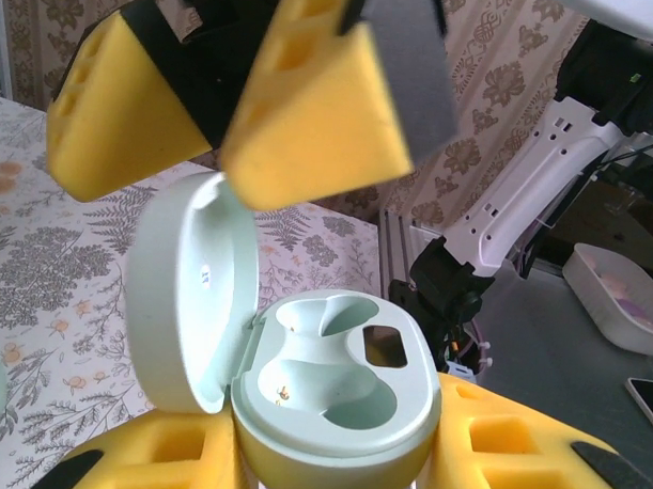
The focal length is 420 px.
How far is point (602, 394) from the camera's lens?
0.61 m

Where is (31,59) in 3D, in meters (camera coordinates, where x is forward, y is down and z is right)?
(0.710, -0.318, -0.506)

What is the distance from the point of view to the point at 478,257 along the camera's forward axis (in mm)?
450

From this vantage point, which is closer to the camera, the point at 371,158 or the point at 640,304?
the point at 371,158

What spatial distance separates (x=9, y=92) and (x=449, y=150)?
0.79 meters

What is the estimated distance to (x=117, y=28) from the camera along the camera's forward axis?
0.14 m

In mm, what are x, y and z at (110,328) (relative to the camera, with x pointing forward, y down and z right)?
(427, 87, -223)

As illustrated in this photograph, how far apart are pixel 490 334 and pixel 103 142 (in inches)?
24.29

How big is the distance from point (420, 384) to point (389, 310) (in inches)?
1.09

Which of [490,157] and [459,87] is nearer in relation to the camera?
[459,87]

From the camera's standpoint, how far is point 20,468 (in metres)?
0.31

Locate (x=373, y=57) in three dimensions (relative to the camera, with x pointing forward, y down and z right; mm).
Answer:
(79, -36, 9)

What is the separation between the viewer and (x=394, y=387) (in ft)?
0.24

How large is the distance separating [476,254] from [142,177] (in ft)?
1.24

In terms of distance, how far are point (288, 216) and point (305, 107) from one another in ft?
2.03

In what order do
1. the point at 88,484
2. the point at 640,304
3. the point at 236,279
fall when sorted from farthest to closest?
the point at 640,304 > the point at 236,279 > the point at 88,484

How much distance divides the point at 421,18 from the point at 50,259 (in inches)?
19.88

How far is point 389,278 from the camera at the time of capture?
0.66 m

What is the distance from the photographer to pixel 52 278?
44.9 centimetres

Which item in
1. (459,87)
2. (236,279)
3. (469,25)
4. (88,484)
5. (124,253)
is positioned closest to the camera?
(88,484)

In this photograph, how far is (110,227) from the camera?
0.54m

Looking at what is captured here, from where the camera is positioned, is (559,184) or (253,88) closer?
(253,88)

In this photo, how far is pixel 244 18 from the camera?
148mm
